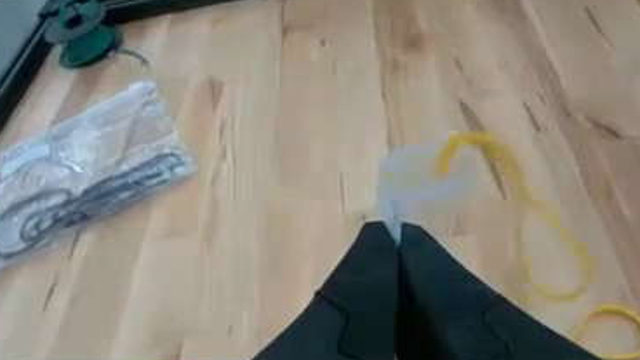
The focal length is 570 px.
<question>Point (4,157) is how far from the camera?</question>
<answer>About 50.3 cm.</answer>
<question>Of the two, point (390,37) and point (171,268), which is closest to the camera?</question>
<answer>Point (171,268).</answer>
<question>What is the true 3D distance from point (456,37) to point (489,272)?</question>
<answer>About 23.7 cm.</answer>
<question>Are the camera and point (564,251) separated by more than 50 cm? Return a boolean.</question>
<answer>False</answer>
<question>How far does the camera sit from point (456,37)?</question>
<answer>About 47.7 cm.</answer>
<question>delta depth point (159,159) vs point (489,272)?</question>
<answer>About 12.8 cm.</answer>
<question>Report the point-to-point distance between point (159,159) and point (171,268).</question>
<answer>About 10.8 cm.</answer>
